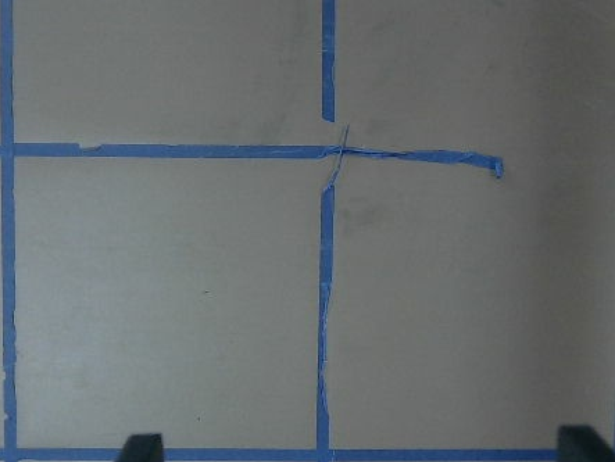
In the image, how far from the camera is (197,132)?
492mm

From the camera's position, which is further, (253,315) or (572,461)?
(253,315)

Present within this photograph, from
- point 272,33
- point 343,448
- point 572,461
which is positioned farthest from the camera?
point 343,448

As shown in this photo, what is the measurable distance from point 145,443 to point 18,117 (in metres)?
0.415

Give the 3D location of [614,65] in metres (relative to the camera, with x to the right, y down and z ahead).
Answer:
(0.237, -0.128, 0.494)

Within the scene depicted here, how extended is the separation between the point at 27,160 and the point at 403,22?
306mm

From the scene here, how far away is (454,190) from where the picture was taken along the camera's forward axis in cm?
50.0

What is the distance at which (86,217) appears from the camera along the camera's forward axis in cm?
49.6

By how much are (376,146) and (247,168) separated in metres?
0.101

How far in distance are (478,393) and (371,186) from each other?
7.31 inches

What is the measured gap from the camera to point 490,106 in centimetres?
49.5

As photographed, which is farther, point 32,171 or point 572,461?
point 32,171

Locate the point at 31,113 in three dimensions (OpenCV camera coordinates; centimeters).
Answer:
(-21.0, -9.0, 48.8)

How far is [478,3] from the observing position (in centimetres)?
48.7

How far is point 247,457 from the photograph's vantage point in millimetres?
516

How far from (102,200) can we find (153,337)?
0.114 metres

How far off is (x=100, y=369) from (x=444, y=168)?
31.1cm

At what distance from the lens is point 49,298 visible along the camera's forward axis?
501mm

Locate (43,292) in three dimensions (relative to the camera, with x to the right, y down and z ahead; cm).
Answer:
(-20.4, 4.7, 50.1)

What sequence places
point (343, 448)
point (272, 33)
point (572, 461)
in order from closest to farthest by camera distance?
point (572, 461) → point (272, 33) → point (343, 448)

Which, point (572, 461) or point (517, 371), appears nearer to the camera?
point (572, 461)

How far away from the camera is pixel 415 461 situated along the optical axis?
1.705 feet

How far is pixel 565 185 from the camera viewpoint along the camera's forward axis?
502 millimetres
